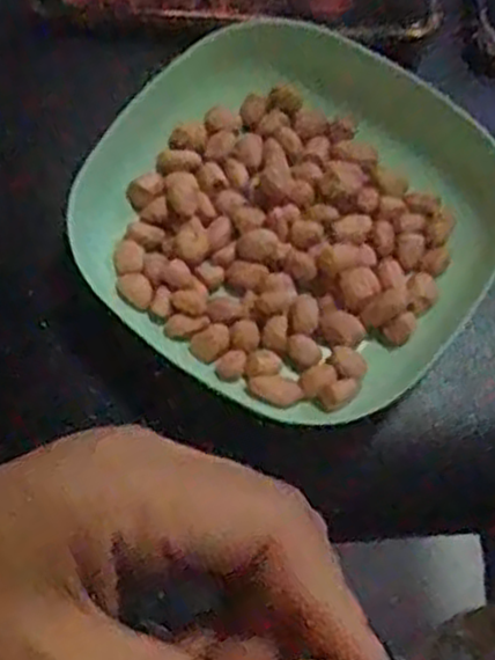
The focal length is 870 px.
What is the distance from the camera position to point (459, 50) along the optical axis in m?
0.366

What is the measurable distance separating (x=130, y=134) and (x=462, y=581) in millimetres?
548

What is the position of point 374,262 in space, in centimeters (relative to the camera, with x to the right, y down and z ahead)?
(4.6, -2.4, 32.7)

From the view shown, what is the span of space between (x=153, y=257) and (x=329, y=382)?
0.079m

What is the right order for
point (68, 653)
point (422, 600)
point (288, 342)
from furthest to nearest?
point (422, 600) → point (288, 342) → point (68, 653)

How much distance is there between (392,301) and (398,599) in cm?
49.8

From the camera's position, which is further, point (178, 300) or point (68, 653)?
point (178, 300)

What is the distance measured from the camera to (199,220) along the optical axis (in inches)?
12.68

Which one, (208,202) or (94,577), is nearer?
(94,577)

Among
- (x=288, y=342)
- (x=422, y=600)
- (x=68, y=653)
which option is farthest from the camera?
(x=422, y=600)

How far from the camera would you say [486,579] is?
0.709m

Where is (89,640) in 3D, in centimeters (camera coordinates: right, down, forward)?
(-3.5, 7.0, 18.6)

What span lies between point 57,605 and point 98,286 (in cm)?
13.7

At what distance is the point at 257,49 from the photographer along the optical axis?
343mm

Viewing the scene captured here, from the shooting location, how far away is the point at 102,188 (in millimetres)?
316

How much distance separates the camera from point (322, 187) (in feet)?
1.099

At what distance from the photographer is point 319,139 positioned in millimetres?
347

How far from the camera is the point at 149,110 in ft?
1.071

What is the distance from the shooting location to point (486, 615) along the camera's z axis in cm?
66.1

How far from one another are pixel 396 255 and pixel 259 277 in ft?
0.168

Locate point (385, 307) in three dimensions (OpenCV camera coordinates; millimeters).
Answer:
(49, -7, 317)

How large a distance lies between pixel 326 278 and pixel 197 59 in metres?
0.094

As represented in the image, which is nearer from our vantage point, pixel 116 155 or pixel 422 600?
pixel 116 155
